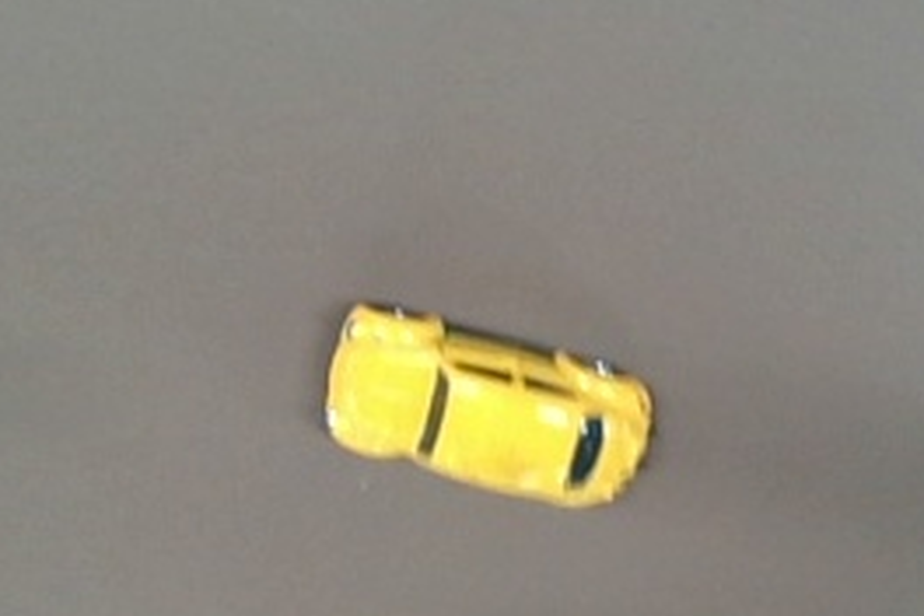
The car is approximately 4.9 cm in width.
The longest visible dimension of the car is 10.5 cm.
